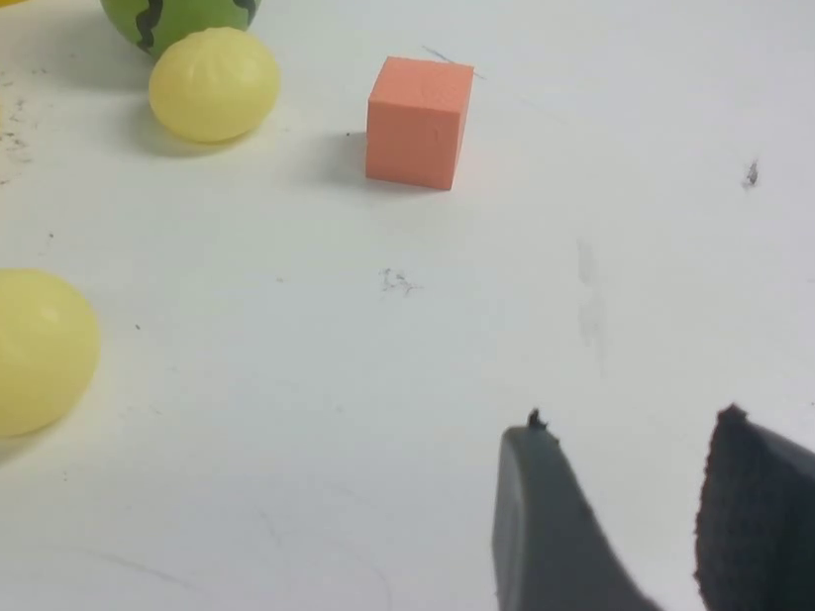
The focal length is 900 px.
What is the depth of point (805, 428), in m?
0.258
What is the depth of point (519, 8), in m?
0.441
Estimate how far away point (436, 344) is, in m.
0.287
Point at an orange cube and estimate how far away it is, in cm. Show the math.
Location: (420, 97)
Edges: (405, 183), (425, 60)
Size in pixels = √((425 − 405)² + (183 − 60)²) = 125 px
True size ≈ 4.6 cm
Depth = focal length × true size / size in pixels = 900 × 4.6 / 125 = 33.1 cm
